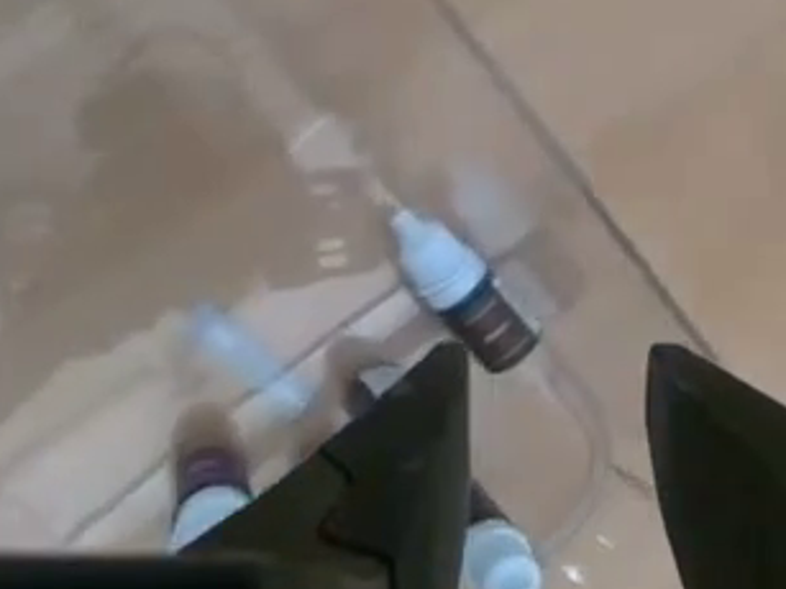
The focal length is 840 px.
* **real length of the bottle @ x=449, y=275 (centimetres):** 4.9
* **the bottle @ x=449, y=275 breadth (centimetres):** 1.8
